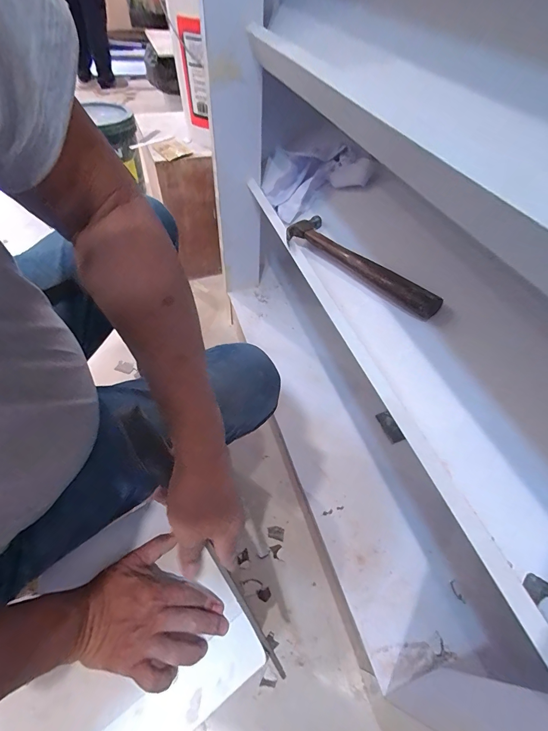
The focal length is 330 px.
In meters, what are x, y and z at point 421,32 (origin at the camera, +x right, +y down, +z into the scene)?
(0.150, -0.337, 0.331)

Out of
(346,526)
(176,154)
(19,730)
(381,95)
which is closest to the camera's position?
(19,730)

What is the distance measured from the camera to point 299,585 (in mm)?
648

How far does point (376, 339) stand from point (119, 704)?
1.733 ft

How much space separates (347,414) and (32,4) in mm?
747

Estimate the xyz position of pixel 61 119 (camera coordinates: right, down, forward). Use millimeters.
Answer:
(-140, -162, 215)

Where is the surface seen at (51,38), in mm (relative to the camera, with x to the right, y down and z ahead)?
(-137, -201, 201)

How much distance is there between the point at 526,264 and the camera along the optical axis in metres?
0.24

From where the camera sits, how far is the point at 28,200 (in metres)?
0.26

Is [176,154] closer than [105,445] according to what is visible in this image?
No

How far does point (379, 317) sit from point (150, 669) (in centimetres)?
51.7

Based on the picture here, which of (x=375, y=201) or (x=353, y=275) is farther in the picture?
(x=375, y=201)

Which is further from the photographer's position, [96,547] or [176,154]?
[176,154]

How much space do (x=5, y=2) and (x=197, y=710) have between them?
0.60 metres

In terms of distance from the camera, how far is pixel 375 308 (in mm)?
523

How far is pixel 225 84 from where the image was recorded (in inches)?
25.41

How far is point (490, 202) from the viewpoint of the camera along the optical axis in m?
0.24

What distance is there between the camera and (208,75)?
0.65 m

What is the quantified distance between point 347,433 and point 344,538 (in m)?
0.22

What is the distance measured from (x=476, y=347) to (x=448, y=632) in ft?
1.54

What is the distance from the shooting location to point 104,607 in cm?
36.0

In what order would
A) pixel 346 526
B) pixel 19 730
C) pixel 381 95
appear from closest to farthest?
pixel 19 730
pixel 381 95
pixel 346 526

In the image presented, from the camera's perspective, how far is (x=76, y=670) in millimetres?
363
